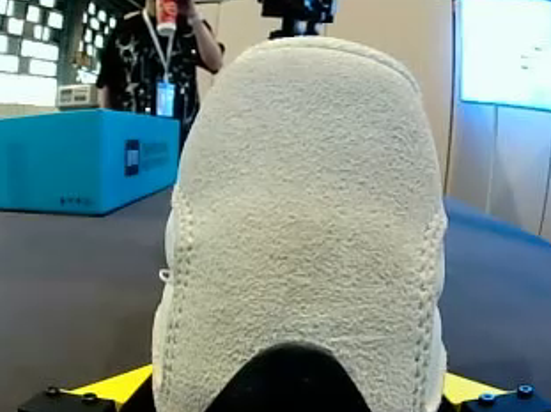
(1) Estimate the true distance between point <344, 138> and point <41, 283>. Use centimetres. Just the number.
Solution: 25.8
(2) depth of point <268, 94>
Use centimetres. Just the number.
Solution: 8.2
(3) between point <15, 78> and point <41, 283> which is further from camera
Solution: point <15, 78>
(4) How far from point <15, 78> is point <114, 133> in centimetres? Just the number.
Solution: 619.9
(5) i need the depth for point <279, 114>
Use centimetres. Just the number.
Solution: 8.1
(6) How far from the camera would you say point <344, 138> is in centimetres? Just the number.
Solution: 8.0
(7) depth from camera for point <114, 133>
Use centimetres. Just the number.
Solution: 48.0
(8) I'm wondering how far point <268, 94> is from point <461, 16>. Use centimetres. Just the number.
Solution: 225.9
